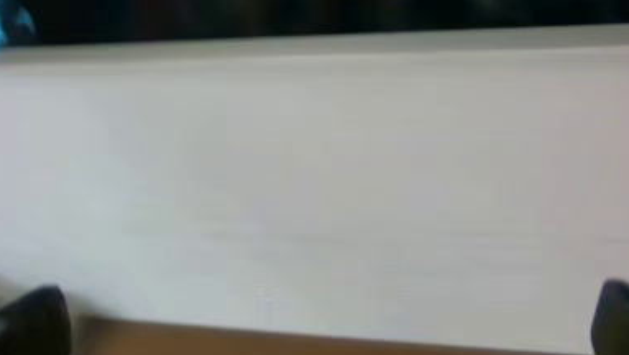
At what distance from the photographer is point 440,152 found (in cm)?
54.9

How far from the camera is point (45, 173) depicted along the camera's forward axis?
2.256 ft

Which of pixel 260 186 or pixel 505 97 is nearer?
pixel 505 97

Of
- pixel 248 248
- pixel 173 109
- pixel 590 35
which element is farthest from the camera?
pixel 248 248

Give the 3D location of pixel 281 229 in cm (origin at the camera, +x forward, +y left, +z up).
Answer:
(63.4, 3.8, -5.9)

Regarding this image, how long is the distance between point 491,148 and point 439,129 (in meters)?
0.06

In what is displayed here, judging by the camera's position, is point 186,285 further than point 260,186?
Yes

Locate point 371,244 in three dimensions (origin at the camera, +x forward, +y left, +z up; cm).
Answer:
(61.3, -6.6, -7.4)

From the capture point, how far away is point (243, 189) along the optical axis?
625 millimetres

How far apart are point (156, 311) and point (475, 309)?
0.41 meters

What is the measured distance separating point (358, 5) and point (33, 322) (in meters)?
0.59

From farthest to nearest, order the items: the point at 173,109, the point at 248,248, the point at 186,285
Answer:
the point at 186,285 → the point at 248,248 → the point at 173,109

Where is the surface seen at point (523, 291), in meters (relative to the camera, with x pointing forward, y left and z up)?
(0.588, -0.229, -0.124)

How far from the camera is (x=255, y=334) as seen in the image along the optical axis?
2.287 ft

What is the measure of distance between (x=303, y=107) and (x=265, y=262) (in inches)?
8.04

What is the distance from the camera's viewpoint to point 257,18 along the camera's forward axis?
0.65 metres

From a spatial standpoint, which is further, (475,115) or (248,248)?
(248,248)

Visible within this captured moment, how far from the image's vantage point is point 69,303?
0.77 m

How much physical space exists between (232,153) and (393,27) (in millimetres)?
241

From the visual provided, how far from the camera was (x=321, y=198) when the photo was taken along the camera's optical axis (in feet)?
1.99

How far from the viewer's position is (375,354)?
0.65 meters

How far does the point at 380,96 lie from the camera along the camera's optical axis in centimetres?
54.2

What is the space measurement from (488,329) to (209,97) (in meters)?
0.41
